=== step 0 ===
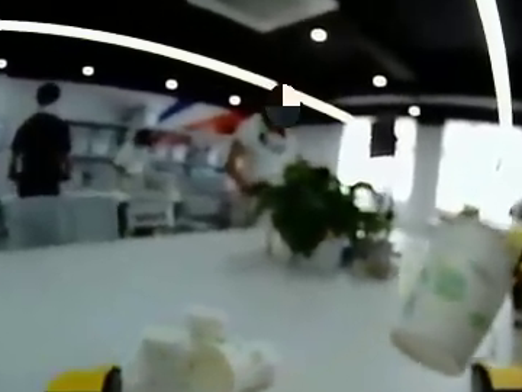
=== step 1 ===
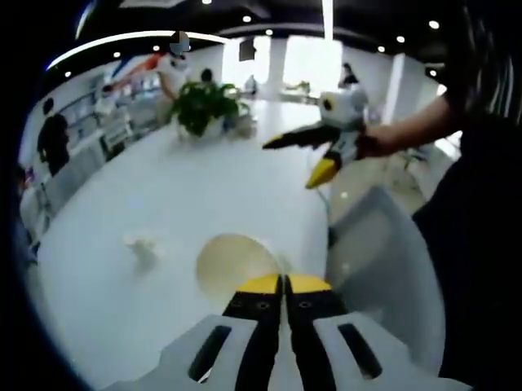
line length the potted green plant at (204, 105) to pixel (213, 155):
218 millimeters
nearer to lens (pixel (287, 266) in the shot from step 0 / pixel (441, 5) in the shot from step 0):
pixel (287, 266) in the shot from step 0
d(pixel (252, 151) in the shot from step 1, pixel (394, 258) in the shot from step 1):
611 millimeters
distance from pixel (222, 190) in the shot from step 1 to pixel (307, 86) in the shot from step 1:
4086 millimeters
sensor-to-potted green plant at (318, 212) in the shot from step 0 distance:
799 millimeters
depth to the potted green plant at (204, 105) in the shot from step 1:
589 millimeters
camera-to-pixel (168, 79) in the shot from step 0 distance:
5162 millimeters
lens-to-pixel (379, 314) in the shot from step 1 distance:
200 millimeters
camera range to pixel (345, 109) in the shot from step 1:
226 millimeters
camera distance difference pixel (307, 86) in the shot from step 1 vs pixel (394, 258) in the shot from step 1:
3208 millimeters
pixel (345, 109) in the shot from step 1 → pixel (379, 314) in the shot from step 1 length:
330 millimeters
